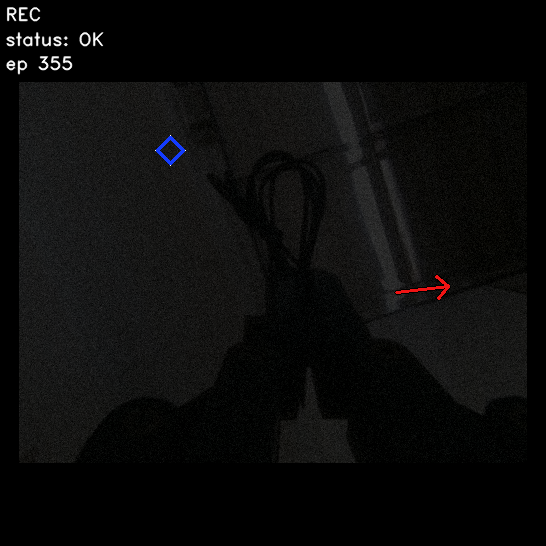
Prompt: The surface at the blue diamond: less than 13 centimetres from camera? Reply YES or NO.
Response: NO

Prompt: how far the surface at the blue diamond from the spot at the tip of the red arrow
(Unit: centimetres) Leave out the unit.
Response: 15.4

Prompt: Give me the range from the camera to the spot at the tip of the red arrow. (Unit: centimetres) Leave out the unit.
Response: 18.0

